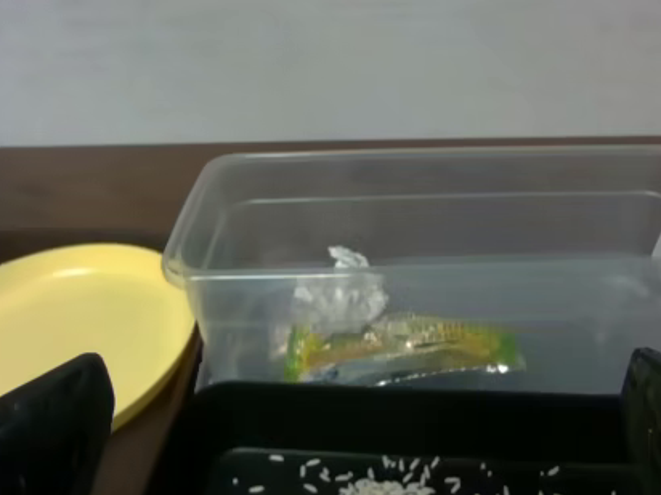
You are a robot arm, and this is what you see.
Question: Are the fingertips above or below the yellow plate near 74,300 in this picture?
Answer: In the picture, the fingertips are below the yellow plate near 74,300.

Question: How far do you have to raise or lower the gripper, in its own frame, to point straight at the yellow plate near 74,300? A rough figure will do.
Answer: Shift 14 cm down.

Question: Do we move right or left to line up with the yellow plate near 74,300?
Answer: Confirmed: left.

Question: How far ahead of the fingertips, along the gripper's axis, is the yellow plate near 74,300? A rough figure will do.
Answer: It's 24 cm.

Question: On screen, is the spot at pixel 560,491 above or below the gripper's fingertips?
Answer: The spot at pixel 560,491 appears below the gripper's fingertips in the picture.

